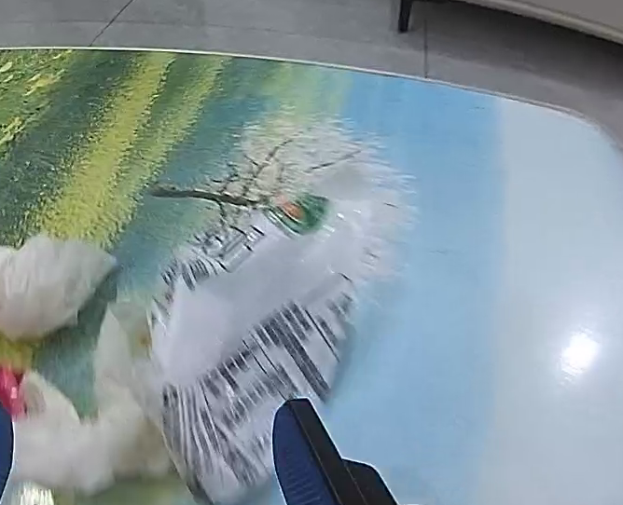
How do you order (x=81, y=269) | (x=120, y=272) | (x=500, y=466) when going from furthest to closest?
(x=120, y=272) → (x=81, y=269) → (x=500, y=466)

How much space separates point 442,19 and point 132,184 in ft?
4.41

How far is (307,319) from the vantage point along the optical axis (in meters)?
0.20

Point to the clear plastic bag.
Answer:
(265,354)

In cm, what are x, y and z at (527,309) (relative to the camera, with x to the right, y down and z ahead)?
(9.5, 2.3, 23.5)

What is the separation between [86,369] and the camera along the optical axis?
20.5cm

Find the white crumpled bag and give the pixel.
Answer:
(41,289)

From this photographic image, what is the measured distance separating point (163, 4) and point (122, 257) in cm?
138.2

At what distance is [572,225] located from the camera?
10.57 inches

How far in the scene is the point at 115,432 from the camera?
16.2 centimetres

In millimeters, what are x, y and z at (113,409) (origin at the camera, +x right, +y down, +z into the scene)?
(-60, 49, 165)

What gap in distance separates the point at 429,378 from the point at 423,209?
0.288 feet

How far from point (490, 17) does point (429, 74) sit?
15.83 inches

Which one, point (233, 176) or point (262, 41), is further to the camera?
point (262, 41)

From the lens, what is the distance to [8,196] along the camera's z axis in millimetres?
264

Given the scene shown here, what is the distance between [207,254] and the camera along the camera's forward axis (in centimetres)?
18.2

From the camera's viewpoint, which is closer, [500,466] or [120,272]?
[500,466]

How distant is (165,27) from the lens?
4.324ft

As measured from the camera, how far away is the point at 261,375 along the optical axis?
188 millimetres
